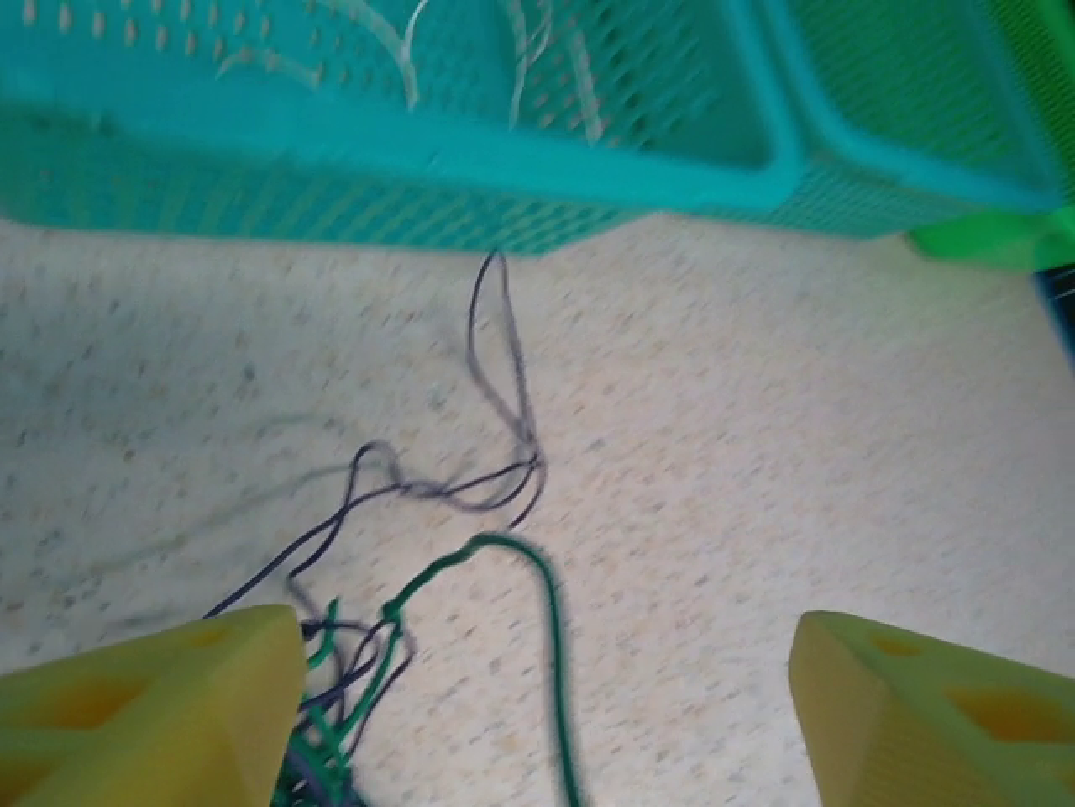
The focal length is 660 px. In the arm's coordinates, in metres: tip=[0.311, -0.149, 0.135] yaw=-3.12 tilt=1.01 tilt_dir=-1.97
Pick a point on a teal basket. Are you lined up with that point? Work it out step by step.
Teal basket: at (244, 118)
Spot straight below the gripper: (317, 664)
Gap right in the image: about -0.053 m
Gap up in the image: about 0.086 m
Image right, in the arm's axes = (cos(yaw), sin(yaw)) = (cos(-3.12), sin(-3.12)) = (-1.000, -0.022)
Image up, in the arm's axes = (-sin(yaw), cos(yaw)) = (0.022, -1.000)
Move = gap right * image right + gap up * image up = -0.053 * (-1.000, -0.022) + 0.086 * (0.022, -1.000) = (0.055, -0.085) m
Target = tip + move = (0.311, -0.149) + (0.055, -0.085) = (0.366, -0.234) m
Length of the move = sqrt(0.055^2 + (-0.085)^2) = 0.101 m
Lined up (within 0.02 m)? 0.101 >= 0.02, so no
